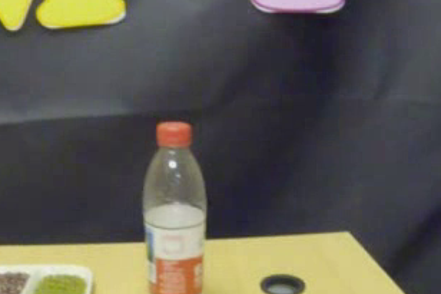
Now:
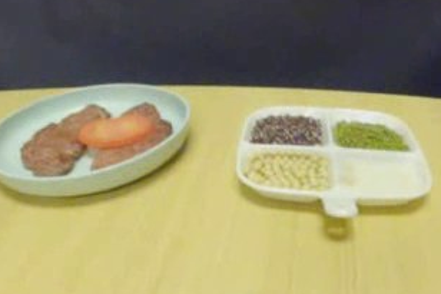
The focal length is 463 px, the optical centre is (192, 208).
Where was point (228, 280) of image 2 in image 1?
out of view
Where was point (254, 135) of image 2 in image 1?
out of view
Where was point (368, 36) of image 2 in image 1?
[105, 188]
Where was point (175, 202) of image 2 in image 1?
out of view
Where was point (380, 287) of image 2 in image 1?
out of view
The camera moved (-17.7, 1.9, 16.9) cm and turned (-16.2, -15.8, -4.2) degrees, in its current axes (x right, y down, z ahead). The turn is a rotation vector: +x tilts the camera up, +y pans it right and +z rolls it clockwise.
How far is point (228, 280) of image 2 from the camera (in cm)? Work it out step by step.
Match in image 1: out of view, so can't triangulate
Depth by eye ≈ 28.0 cm
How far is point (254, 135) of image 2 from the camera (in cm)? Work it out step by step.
Match in image 1: out of view, so can't triangulate
Depth by eye ≈ 42.8 cm
